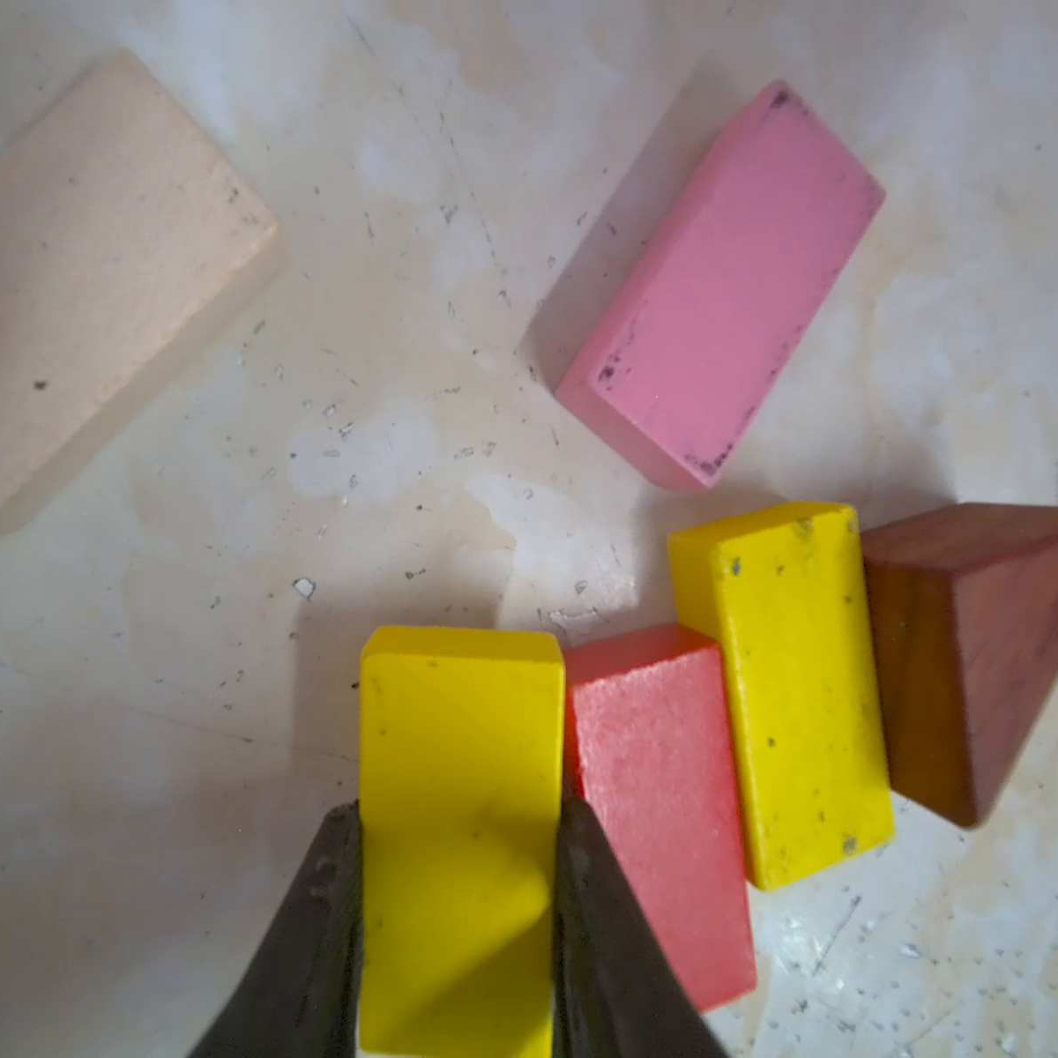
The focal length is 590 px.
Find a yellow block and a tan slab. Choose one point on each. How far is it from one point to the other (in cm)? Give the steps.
Yellow block: pixel (460, 784), depth ≈ 8.6 cm
Tan slab: pixel (8, 343), depth ≈ 7.9 cm
Gap across the image ≈ 8.4 cm
Depth gap = 8.6 - 7.9 = 0.7 cm
Distance = sqrt(gap across the image^2 + depth gap^2) = sqrt(8.4^2 + 0.7^2) = 8.4 cm
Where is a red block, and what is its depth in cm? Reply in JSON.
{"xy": [648, 699], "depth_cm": 9.8}
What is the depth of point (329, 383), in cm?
9.8
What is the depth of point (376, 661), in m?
0.086
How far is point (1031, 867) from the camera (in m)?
0.138
